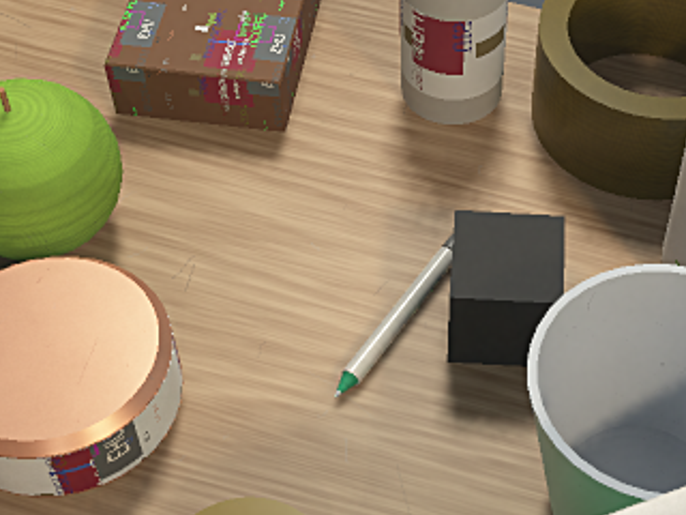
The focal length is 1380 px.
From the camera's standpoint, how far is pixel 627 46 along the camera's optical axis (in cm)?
61.9

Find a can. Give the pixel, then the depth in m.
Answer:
(52, 376), 0.484 m

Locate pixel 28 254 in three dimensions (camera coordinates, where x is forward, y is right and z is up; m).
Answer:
(0.535, -0.116, 0.001)

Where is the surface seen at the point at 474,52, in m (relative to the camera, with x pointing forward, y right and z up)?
(0.568, 0.054, 0.084)

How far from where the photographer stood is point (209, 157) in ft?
1.944

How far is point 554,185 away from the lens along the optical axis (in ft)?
1.889

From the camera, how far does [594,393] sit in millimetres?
480

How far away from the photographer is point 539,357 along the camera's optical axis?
0.430 metres

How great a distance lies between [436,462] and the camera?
496 mm

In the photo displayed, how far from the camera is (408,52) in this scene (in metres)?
0.582

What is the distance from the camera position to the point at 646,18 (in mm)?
606
